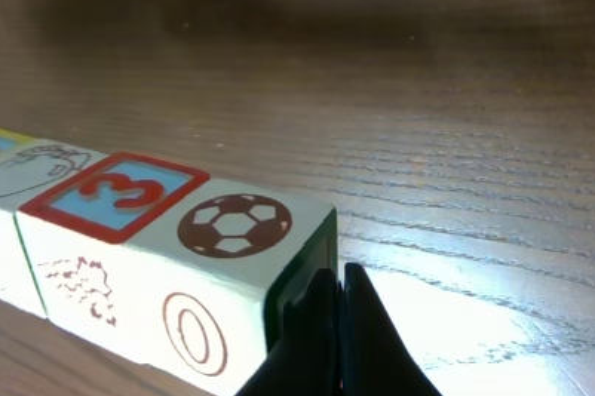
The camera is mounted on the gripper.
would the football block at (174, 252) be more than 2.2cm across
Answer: Yes
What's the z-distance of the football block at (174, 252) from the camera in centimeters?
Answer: 9.0
